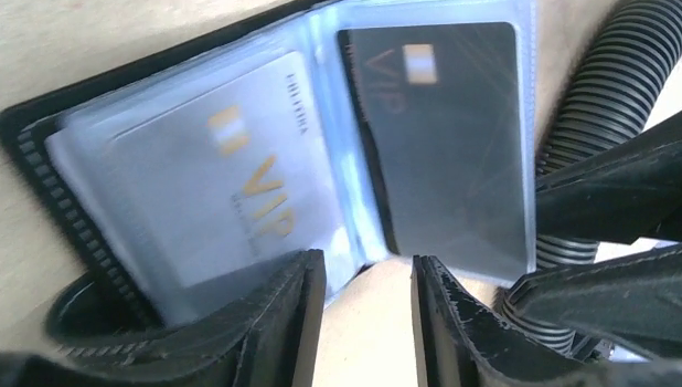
Out of the surface at 318,90 and the surface at 35,251, the one further from the camera is the surface at 318,90.
The picture puts the surface at 82,192 at a depth of four inches.
A string stretched from the surface at 347,246 to the surface at 35,251 would measure three inches.
The surface at 347,246 has a depth from the camera of seven inches.
The z-distance from the camera to the surface at 485,263 is six inches.
Seen from the camera, the surface at 333,356 lies at a depth of eight inches.
The surface at 485,237 has a depth from the camera of six inches.
